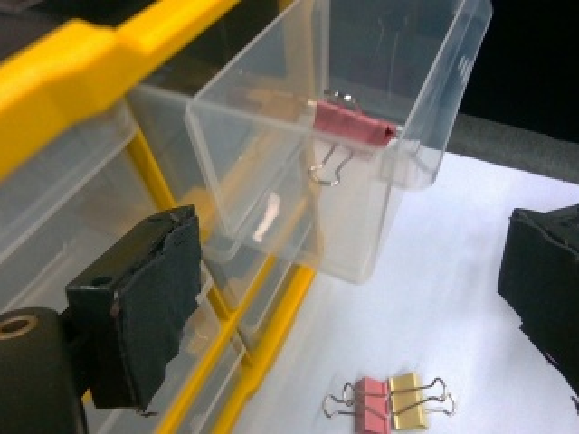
Q1. What's the range from the camera to the pink clip near (x=357, y=122)? A rough figure will do.
A1. About 21 centimetres.

Q2. Depth ordering question: pixel (x=503, y=382) in front of pixel (x=344, y=44) relative to the camera?
A2. No.

Q3. depth of pixel (x=456, y=75)
A rough figure will do.
A3. About 13 centimetres.

Q4. Can you tell how far pixel (x=143, y=216) is from the camera? A rough figure will do.
A4. About 17 centimetres.

Q5. I'd like the distance from the camera to pixel (x=420, y=252). A rough figure will do.
A5. About 42 centimetres.

Q6. Depth of pixel (x=100, y=18) from the viewer? A rough figure will do.
A6. About 14 centimetres.

Q7. Guess how far pixel (x=523, y=337) is from the lens. A rough figure will do.
A7. About 36 centimetres.

